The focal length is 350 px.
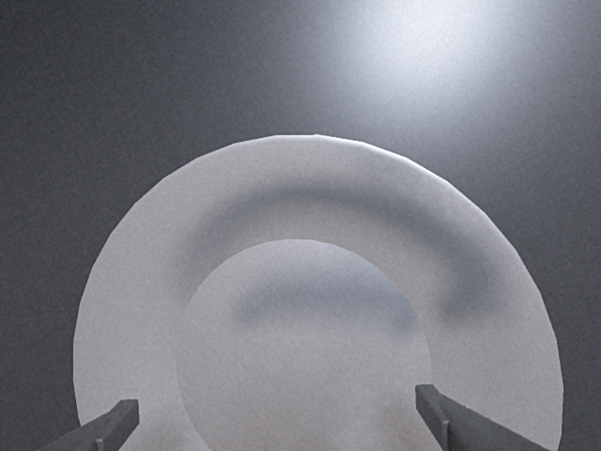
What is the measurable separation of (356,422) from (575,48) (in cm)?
21.5

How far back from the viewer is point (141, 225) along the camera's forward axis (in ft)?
0.619

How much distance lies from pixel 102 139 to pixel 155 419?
0.165 meters

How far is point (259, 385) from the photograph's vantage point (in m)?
0.195

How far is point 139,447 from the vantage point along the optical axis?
0.197 metres

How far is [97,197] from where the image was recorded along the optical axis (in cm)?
21.3

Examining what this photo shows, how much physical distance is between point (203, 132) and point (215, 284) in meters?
0.086

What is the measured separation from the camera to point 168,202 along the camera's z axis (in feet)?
0.611

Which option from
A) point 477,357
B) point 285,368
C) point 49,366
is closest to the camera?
point 477,357

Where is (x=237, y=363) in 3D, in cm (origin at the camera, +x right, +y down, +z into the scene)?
(-3.5, 7.6, 19.7)

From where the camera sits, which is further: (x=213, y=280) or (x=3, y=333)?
(x=3, y=333)

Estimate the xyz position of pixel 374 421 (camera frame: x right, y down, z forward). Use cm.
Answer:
(3.8, 10.2, 18.5)

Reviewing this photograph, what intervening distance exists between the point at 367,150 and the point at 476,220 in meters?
0.058

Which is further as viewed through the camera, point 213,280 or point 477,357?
point 213,280

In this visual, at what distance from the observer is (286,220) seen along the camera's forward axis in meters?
0.187

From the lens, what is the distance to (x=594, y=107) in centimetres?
16.9

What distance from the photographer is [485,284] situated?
164 mm
